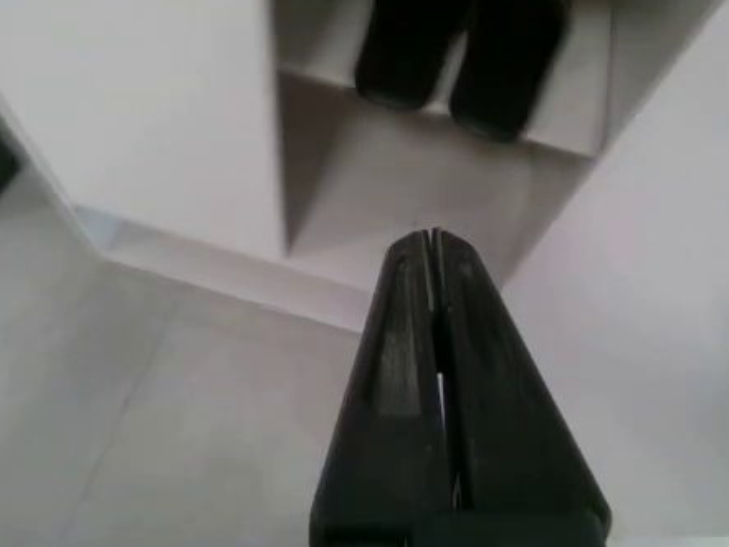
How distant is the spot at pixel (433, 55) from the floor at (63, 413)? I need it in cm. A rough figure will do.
Close to 70 cm.
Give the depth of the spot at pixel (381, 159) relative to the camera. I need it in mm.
It's 831 mm away.
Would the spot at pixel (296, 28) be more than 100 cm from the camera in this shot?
no
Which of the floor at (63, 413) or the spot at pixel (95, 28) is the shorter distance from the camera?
The spot at pixel (95, 28), by the look of it.
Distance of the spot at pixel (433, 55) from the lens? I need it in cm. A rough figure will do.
I'd estimate 55 cm.
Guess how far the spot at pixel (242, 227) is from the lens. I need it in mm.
Looks like 744 mm.
